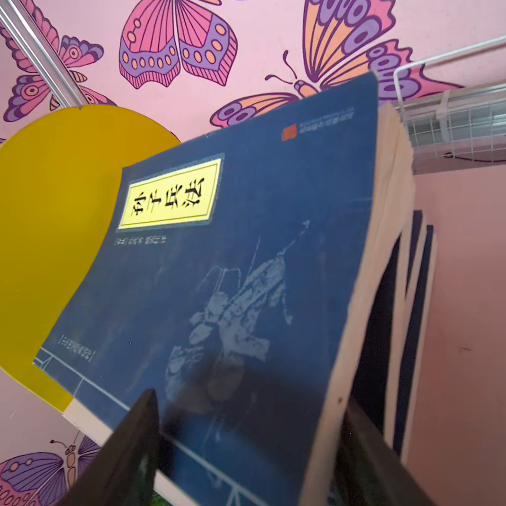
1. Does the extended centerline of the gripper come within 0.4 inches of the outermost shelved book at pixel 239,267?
No.
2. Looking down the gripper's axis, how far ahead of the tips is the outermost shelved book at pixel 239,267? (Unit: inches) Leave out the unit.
1.5
